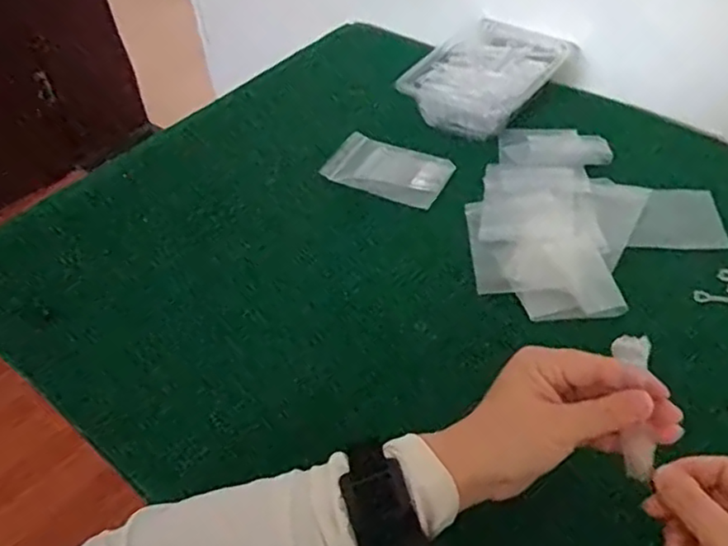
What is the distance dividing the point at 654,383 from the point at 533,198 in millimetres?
273

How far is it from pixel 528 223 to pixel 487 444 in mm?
260

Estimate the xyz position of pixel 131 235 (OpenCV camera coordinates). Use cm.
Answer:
(-20.9, -3.4, 59.2)

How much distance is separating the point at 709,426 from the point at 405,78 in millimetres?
439

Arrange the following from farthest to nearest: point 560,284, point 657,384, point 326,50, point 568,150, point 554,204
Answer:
point 326,50 → point 568,150 → point 554,204 → point 560,284 → point 657,384

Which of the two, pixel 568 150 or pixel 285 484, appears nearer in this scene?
pixel 285 484

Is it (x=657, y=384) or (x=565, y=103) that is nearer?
(x=657, y=384)

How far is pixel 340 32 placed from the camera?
89.0 cm

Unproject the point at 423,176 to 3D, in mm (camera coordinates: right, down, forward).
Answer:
(58, -96, 649)

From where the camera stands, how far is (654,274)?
1.783ft

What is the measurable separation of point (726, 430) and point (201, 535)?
0.34 meters

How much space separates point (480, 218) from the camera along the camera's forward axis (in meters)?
0.60

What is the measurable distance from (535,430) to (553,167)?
334 mm

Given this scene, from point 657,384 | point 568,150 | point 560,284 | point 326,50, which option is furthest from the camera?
point 326,50

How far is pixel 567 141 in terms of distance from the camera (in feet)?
2.20

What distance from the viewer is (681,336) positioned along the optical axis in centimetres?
49.9

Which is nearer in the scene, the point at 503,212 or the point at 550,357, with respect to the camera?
the point at 550,357

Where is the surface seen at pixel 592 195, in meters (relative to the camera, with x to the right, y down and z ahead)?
(0.209, -0.071, 0.603)

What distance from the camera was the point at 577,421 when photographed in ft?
1.21

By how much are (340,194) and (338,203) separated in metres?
0.01

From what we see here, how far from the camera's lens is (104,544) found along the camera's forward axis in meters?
0.36

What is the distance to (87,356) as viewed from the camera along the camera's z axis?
522 millimetres

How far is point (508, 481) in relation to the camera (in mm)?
379
